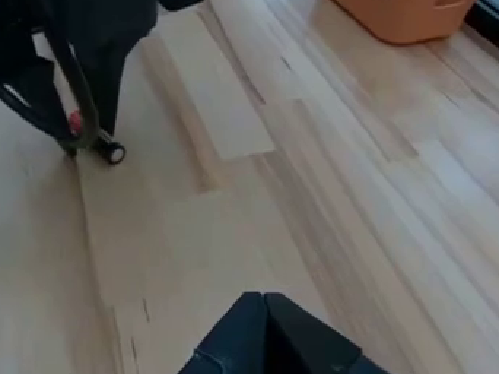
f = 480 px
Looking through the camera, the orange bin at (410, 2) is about 15.3 in away.
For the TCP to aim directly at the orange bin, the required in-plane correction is 6.0 in right and 3.8 in up.
